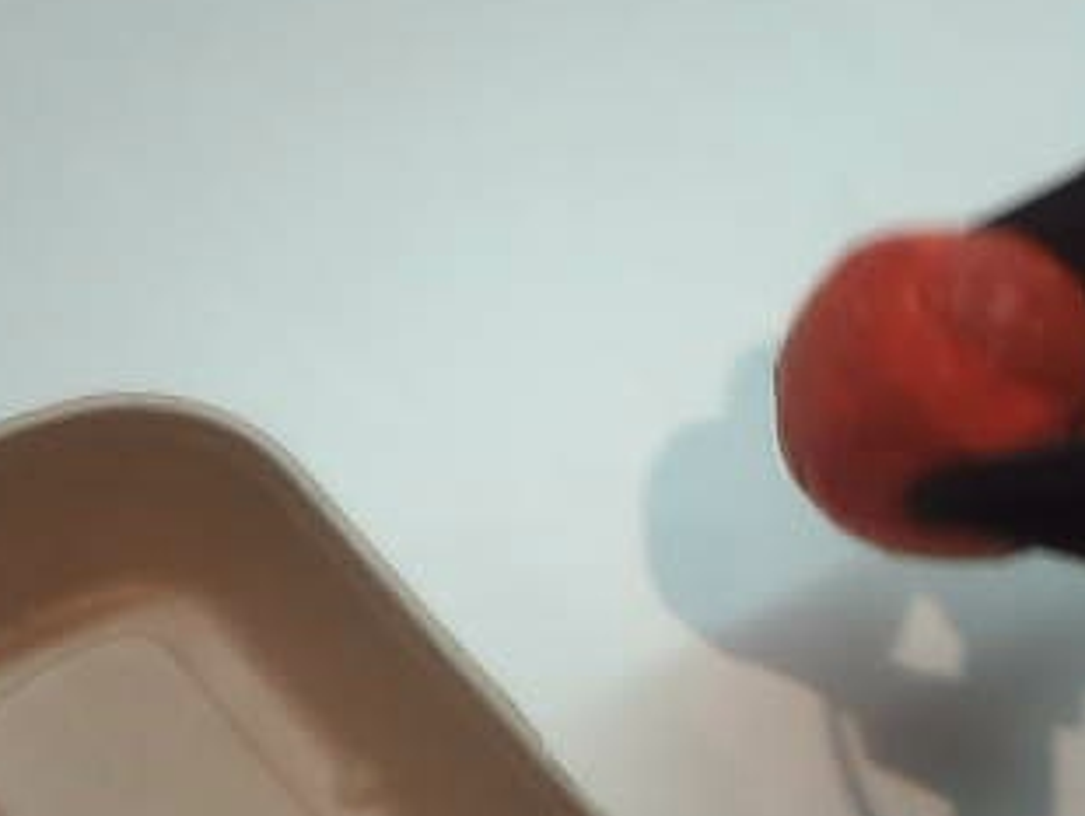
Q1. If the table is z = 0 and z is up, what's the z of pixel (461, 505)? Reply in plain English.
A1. Its height is 0 millimeters.

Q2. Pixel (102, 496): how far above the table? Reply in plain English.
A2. It's 29 millimeters up.

